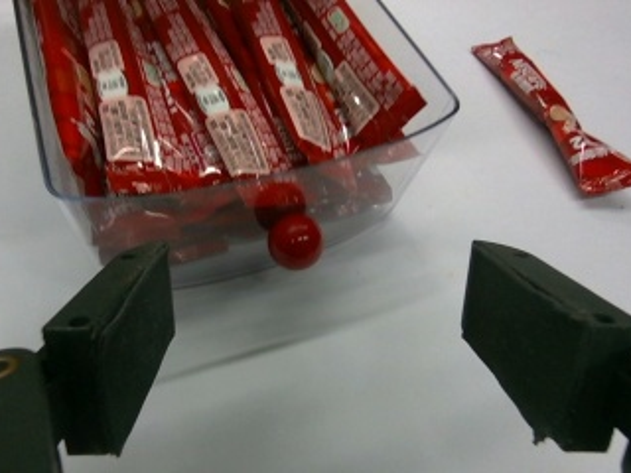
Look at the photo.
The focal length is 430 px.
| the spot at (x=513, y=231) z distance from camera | 19.1 cm. |
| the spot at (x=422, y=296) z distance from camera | 16.3 cm. |
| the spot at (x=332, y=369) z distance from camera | 14.0 cm. |
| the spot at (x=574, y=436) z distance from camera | 7.2 cm. |
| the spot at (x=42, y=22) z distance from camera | 13.3 cm. |
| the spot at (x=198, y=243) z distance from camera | 13.1 cm. |
